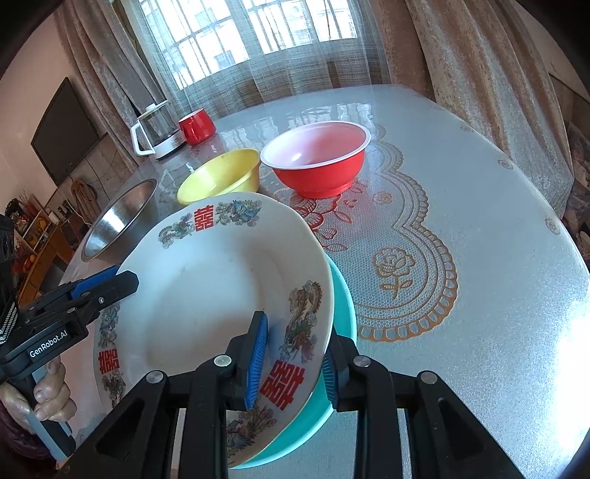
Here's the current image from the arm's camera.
the spot at x=162, y=322 camera range = 16.0 cm
table pixel = x=479, y=221
depth of the teal plate @ x=341, y=306 = 13.9 cm
